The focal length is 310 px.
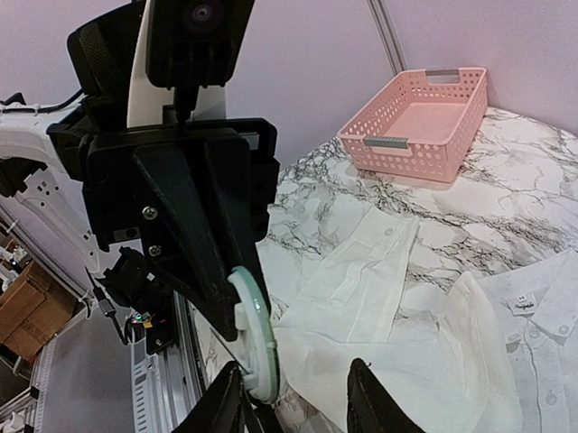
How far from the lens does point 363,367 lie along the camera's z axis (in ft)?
0.273

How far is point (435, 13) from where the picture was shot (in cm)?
50.0

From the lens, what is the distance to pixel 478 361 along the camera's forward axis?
0.635 ft

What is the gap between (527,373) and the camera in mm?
201

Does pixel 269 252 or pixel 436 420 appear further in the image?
pixel 269 252

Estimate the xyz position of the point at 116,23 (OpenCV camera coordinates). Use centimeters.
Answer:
(-10.4, -11.5, 13.9)

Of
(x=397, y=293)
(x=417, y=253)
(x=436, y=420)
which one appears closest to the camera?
(x=436, y=420)

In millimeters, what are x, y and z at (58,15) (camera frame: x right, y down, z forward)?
(-441, -378, 382)

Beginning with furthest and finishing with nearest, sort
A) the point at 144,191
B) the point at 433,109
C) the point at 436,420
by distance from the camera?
the point at 433,109 → the point at 436,420 → the point at 144,191

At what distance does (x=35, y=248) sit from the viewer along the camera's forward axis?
571mm

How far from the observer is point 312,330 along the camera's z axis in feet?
1.168

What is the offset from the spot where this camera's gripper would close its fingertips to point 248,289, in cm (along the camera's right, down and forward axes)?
(-1.3, -3.2, -0.8)

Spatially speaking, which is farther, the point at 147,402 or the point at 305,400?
the point at 147,402

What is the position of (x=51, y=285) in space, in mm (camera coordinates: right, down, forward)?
(-643, 190, 641)

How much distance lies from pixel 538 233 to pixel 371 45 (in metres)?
0.608

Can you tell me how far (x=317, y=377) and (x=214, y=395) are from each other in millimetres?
241

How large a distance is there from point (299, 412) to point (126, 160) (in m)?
0.302

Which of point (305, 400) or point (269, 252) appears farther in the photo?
point (269, 252)

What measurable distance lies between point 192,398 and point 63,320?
0.570 meters

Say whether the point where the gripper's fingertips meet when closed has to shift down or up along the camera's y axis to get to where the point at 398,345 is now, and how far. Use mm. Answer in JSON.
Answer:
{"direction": "down", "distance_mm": 87}

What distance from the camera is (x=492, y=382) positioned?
17.2 centimetres

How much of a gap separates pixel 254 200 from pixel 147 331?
45.6cm

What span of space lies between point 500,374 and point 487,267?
169 millimetres

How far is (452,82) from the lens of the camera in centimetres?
55.3

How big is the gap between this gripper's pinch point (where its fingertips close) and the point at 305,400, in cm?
25.1

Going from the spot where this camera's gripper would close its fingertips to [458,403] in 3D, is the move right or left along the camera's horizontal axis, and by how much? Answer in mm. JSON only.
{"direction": "right", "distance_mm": 131}

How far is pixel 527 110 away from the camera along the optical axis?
447 millimetres
